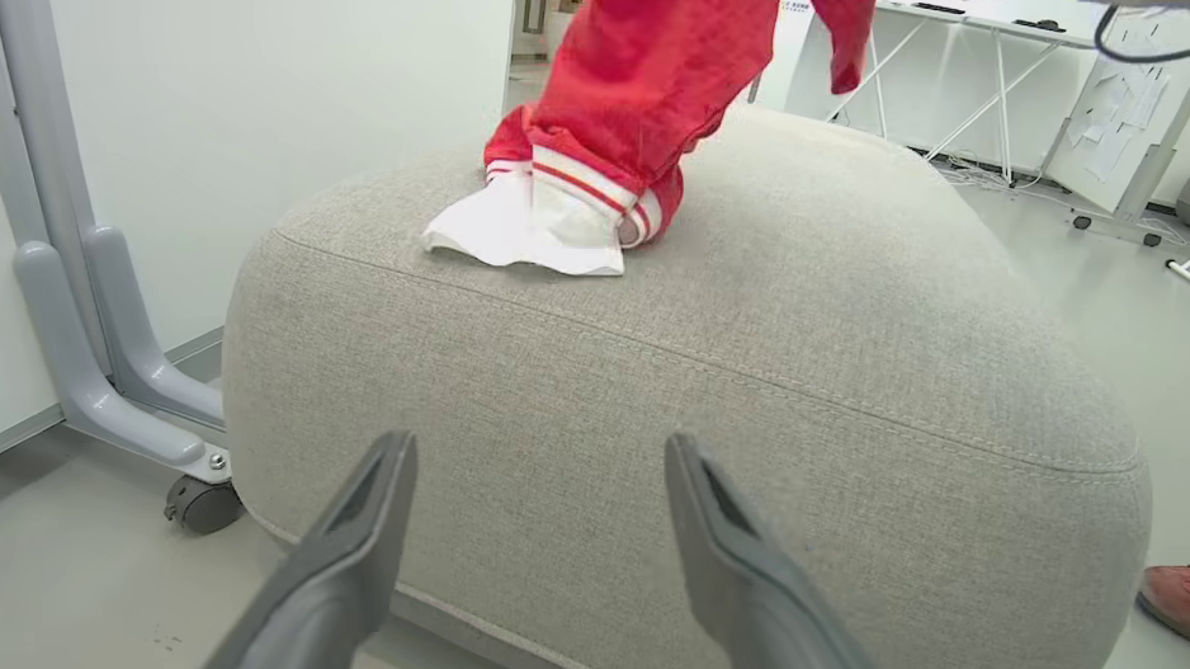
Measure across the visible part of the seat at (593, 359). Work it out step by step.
Actual size: about 49.5 cm
Endpoints: (280, 222), (1130, 596)
Size in the image = sqrt((1130 - 280)^2 + (596 - 222)^2) = 929 px
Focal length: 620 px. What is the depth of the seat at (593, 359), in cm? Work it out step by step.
Distance from the camera = focal length * actual size / size in the image = 620 * 49.5 / 929 = 33.0 cm
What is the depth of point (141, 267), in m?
0.639
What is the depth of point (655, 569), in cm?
32.5
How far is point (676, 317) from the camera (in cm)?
31.7
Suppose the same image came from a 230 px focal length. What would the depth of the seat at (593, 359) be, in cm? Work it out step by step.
Distance from the camera = focal length * actual size / size in the image = 230 * 49.5 / 929 = 12.3 cm
